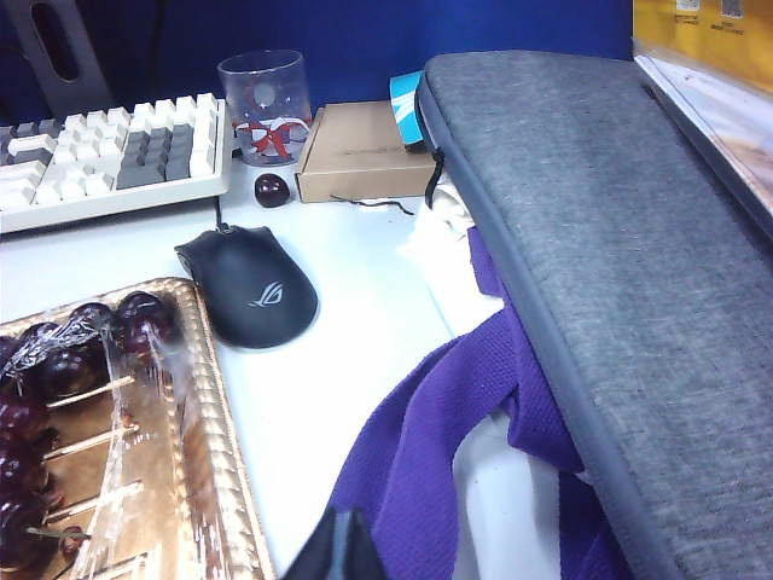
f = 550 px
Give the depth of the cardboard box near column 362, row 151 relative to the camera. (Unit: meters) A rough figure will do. Roughly 0.47 m
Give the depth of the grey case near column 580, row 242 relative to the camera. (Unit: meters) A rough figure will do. Roughly 0.22 m
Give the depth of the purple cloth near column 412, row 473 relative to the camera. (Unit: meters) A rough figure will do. Roughly 0.20 m
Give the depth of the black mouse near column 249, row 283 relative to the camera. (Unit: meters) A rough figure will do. Roughly 0.32 m
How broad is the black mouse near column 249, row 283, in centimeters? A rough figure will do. Roughly 6 cm
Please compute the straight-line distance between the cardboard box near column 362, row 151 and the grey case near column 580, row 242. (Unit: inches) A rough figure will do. Roughly 11 in
